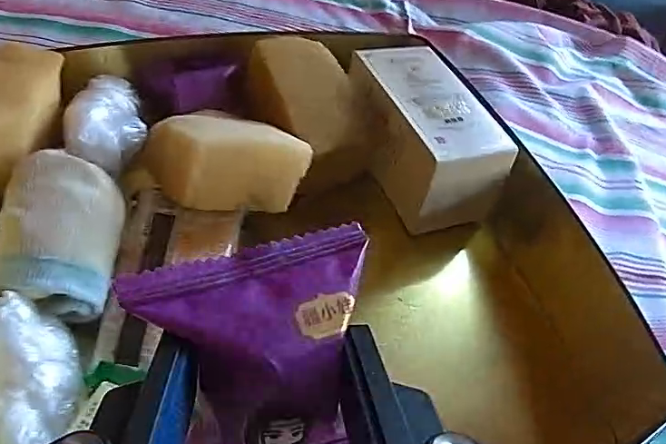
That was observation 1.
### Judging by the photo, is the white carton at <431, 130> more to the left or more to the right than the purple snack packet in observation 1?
Right

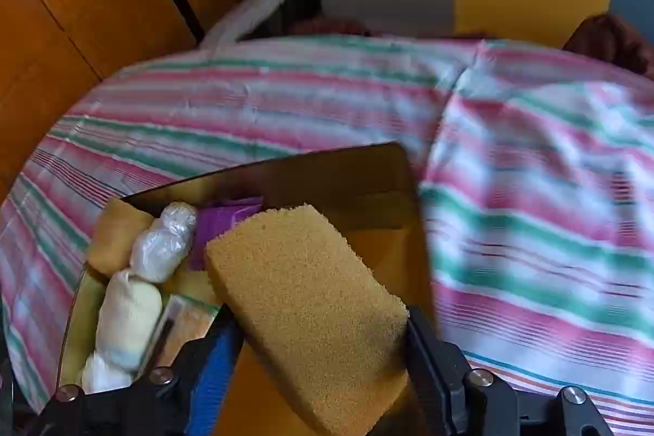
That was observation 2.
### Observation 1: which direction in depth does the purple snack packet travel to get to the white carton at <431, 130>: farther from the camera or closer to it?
Farther

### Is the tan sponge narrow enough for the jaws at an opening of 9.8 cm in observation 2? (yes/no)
Yes

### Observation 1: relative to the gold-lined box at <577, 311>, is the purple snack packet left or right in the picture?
Left

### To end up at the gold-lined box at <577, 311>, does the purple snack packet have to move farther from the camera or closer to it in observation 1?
Farther

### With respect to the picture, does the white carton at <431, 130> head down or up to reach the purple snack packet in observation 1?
Down

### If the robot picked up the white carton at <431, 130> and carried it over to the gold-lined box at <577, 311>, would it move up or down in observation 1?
Down

